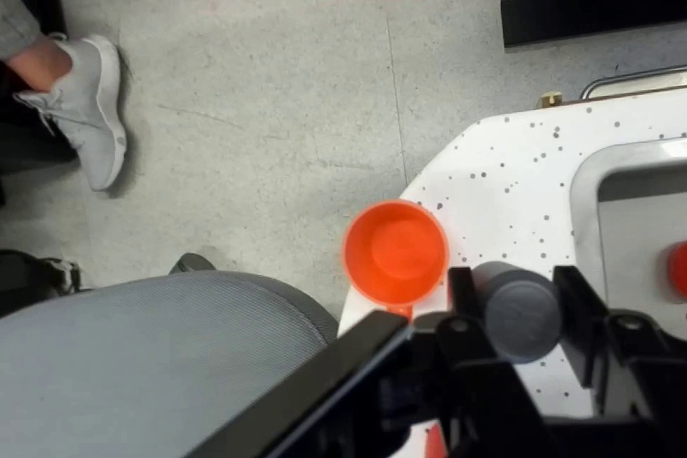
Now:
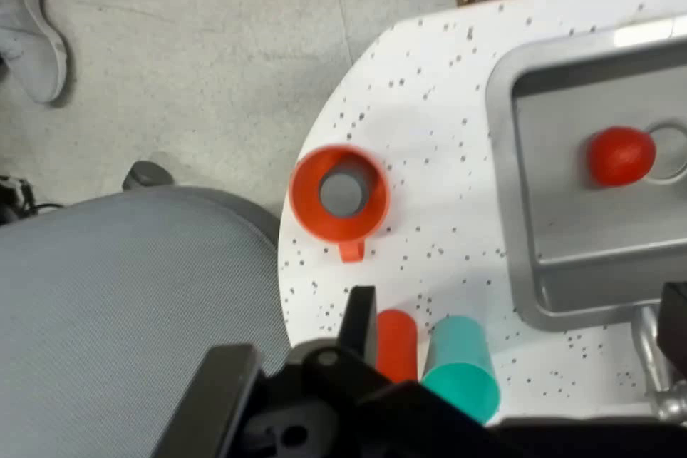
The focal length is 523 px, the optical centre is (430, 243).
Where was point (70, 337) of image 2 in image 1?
[90, 425]
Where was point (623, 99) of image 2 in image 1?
out of view
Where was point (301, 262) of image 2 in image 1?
hidden
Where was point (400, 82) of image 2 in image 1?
[482, 174]
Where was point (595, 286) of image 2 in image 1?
hidden
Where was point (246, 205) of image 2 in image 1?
[298, 295]
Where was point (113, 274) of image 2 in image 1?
[149, 359]
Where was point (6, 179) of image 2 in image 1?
[58, 261]
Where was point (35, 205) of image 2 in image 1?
[81, 288]
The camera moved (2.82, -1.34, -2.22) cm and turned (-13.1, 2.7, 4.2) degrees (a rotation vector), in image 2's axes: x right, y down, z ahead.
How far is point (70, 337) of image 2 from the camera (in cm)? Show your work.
Same point in image 1: (90, 425)
Lens distortion: small
Corrected for the turn = (90, 425) rotated by (13.1, -2.7, -4.2) degrees = (84, 327)
Disparity in x = 84 − 70 = 14 px
Pixels from centre = 84 − 430 = -346 px
Depth = (focal length × move right − pixels from centre × move ahead) / disparity = (523 × 2.82 − (-346) × (-2.22)) / 14 = (1474.86 − 768.12) / 14 = 706.74 / 14 = 50.5 cm
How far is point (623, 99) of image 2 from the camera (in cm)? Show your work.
Same point in image 1: out of view, so can't triangulate
Estimated depth ≈ 35.9 cm
